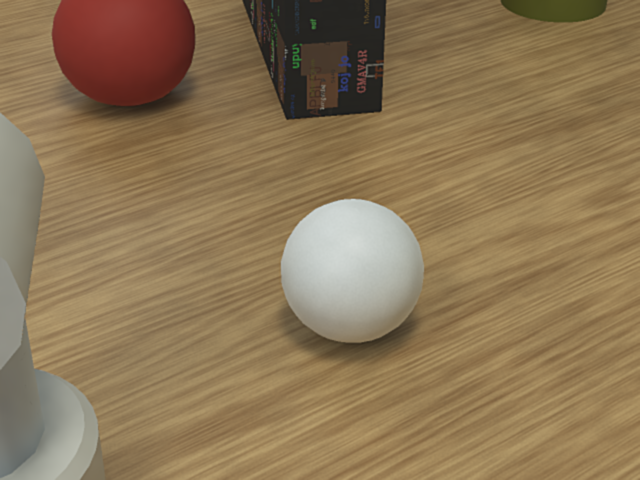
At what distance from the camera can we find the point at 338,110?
2.001 ft

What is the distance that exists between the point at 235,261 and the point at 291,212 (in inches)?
1.91

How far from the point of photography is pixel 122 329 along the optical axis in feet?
1.475

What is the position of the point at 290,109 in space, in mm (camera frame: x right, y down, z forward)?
(-16, -72, 604)

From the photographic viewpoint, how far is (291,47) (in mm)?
584

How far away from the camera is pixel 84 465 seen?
0.341 m

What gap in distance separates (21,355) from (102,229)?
0.194 metres

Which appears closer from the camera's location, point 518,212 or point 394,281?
point 394,281

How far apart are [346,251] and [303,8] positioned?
0.681 ft

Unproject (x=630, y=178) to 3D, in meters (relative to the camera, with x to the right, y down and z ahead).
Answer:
(0.157, -0.031, 0.556)

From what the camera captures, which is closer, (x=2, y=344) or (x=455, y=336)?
(x=2, y=344)

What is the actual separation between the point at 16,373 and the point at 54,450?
34mm

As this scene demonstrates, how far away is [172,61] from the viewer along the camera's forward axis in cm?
59.1

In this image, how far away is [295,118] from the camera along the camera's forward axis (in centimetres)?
60.8

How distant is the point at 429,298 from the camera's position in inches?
18.47

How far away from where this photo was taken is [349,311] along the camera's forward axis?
0.412 metres

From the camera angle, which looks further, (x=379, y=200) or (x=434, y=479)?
(x=379, y=200)
